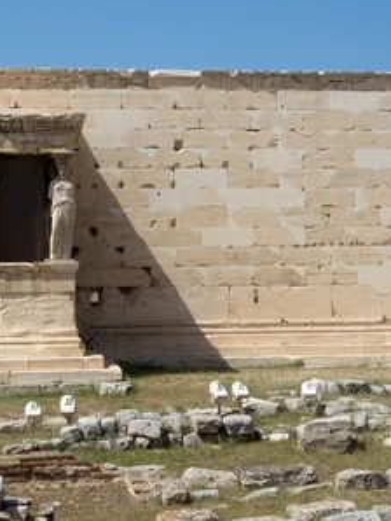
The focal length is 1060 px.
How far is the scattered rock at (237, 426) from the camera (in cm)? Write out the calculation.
Opposite edges: (221, 426), (255, 426)
True size: about 37.6 cm
Size in pixels = 255 - 221 = 34 px
Depth = focal length * true size / size in pixels = 1060 * 37.6 / 34 = 1172.2 cm
